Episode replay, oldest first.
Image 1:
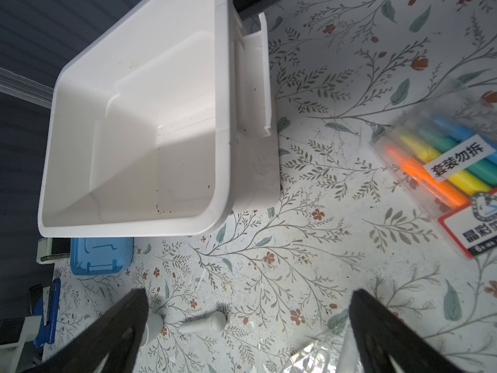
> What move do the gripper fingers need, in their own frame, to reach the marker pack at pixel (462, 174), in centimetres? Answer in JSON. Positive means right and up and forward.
{"right_cm": 20.5, "up_cm": 0.4, "forward_cm": 11.6}
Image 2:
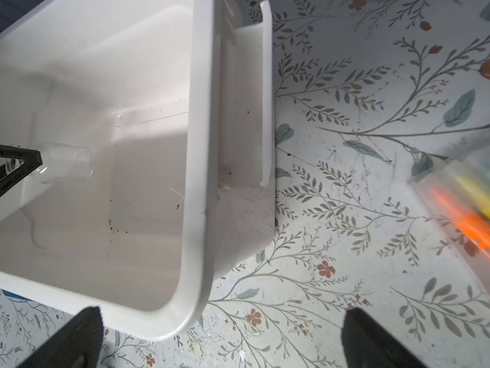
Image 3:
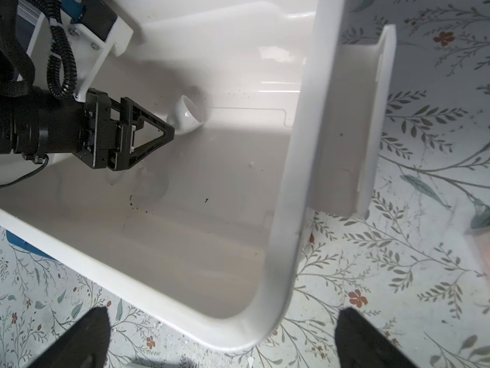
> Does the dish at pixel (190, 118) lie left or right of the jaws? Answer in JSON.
{"answer": "left"}
